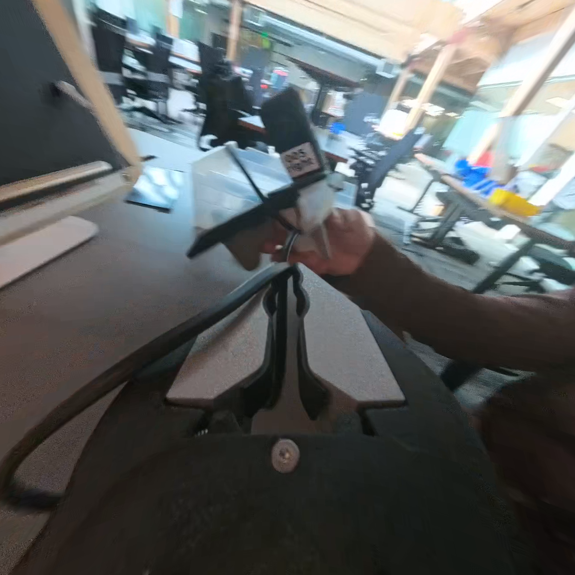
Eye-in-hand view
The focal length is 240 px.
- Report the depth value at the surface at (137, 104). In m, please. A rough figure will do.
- The camera is separated from the surface at (137, 104) by 3.31 metres.
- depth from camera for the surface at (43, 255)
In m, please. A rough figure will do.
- The surface at (43, 255) is at a depth of 0.27 metres.
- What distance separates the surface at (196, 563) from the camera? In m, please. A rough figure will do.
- From the lens, the surface at (196, 563) is about 0.04 metres away.
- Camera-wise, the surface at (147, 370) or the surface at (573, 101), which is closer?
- Of the surface at (147, 370) and the surface at (573, 101), the one in front from the camera's view is the surface at (147, 370).
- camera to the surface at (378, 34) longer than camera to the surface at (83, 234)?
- Yes.
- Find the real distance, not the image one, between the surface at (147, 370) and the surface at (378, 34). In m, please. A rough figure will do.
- Measured in 3D, the distance from the surface at (147, 370) to the surface at (378, 34) is 7.32 metres.
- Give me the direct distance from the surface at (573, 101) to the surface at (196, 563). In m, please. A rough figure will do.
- Going straight from the surface at (573, 101) to the surface at (196, 563) covers 6.00 metres.
